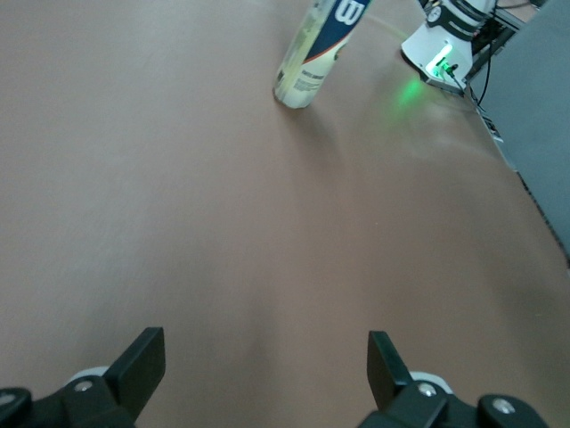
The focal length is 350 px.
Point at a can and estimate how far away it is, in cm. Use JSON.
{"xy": [329, 22], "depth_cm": 47.4}
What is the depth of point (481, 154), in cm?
82.2
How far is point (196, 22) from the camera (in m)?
0.61
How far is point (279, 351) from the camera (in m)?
0.35
